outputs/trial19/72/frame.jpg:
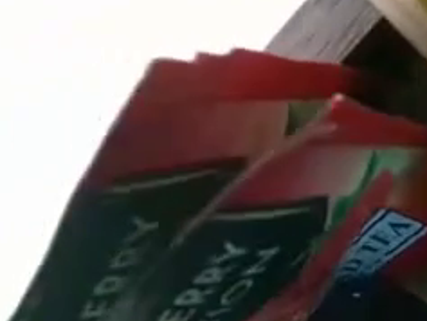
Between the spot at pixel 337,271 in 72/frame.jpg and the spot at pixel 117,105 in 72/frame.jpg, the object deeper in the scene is the spot at pixel 117,105 in 72/frame.jpg.
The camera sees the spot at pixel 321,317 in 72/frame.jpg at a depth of 8.3 centimetres.
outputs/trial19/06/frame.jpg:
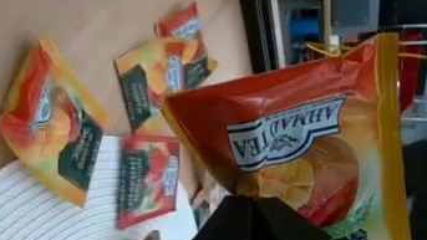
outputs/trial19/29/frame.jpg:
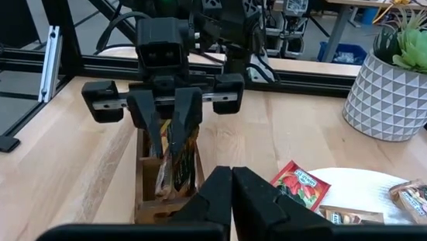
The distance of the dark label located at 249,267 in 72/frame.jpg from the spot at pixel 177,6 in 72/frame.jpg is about 5.9 centimetres.
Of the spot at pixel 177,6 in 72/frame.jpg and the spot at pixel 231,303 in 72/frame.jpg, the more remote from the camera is the spot at pixel 177,6 in 72/frame.jpg.
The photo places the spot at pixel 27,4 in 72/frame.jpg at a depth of 13.1 centimetres.
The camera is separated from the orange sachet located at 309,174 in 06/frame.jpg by 11.0 centimetres.
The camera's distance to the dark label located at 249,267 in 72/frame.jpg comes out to 8.0 centimetres.
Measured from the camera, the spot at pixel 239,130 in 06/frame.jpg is 10.3 centimetres away.
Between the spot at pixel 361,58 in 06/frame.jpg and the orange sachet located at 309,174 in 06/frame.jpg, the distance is 3.7 centimetres.
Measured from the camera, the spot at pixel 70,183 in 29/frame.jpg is 32.7 centimetres away.
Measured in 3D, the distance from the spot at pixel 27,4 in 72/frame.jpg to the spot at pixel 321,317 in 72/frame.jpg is 9.1 centimetres.
